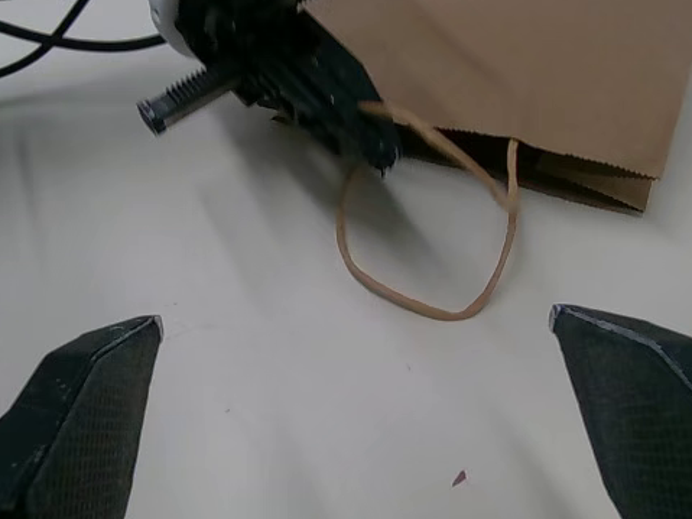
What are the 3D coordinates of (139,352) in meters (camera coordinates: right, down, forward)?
(-0.033, 0.015, 0.089)

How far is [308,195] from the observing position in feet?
0.953

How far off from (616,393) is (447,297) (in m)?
0.166

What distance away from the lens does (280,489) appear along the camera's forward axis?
204 millimetres

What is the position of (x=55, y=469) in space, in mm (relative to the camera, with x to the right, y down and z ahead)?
(-32, 23, 59)

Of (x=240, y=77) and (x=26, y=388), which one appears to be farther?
(x=240, y=77)

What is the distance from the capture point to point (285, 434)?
8.54 inches

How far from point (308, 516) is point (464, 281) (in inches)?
4.69

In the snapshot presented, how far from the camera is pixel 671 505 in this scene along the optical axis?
0.241ft

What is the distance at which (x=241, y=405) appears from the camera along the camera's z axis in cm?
22.4

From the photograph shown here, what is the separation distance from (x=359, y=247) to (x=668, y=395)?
0.657 ft

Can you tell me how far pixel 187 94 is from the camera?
0.747 ft

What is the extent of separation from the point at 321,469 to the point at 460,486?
0.050 metres

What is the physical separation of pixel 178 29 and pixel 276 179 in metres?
0.091

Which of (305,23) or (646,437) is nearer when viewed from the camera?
(646,437)

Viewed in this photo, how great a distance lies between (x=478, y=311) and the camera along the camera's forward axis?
0.246m

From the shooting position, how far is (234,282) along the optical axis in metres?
0.261

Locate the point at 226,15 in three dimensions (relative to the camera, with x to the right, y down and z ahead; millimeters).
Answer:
(-46, -94, 217)

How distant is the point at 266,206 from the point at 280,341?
0.258 ft

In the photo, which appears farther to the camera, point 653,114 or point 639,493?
point 653,114

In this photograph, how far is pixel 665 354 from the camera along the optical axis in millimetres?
76
